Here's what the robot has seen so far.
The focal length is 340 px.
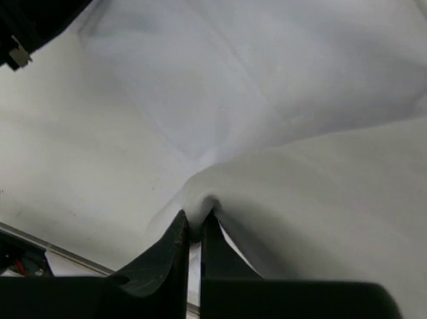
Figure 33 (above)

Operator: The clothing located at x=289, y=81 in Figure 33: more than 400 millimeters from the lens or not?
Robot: No.
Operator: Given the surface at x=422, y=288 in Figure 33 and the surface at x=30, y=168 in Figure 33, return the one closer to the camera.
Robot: The surface at x=422, y=288 in Figure 33.
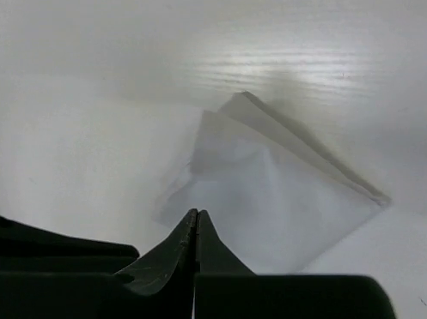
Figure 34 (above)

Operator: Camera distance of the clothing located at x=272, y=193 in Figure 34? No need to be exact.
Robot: 311 millimeters.
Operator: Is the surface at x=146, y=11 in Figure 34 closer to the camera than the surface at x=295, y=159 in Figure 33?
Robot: No.
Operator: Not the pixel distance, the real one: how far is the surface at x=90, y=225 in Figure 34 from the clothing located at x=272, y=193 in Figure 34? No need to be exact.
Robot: 291 millimeters.
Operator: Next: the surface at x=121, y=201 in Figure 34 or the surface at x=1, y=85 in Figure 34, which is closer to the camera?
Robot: The surface at x=121, y=201 in Figure 34.
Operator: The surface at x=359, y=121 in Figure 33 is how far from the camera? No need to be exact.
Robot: 206 millimeters.
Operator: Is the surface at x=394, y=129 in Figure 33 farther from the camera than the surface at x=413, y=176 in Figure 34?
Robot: No.
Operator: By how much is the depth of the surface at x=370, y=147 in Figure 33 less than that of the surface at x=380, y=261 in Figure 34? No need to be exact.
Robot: 72 millimeters.
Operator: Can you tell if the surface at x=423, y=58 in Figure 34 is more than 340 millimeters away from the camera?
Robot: No.
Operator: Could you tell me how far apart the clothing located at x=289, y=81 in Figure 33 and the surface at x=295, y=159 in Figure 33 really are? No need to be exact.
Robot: 50 millimeters.
